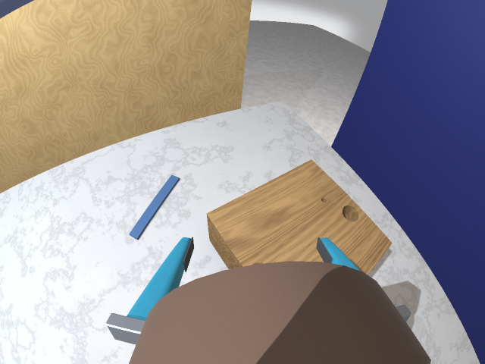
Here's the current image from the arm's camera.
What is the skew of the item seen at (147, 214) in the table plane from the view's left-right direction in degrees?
69°
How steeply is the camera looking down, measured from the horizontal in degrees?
51°
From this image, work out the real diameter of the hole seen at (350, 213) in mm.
21 millimetres
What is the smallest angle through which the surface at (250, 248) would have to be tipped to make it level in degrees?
0°
